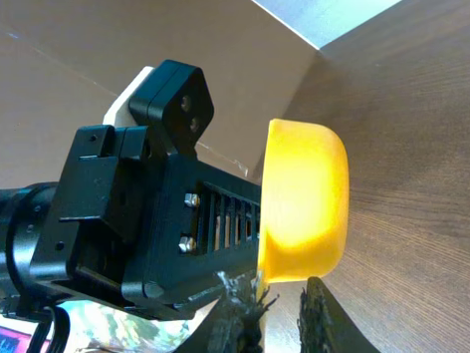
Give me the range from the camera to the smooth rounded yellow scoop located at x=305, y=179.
11.5 cm
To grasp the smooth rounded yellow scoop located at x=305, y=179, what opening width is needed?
3.2 cm
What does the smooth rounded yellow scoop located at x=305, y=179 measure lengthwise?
5.9 cm
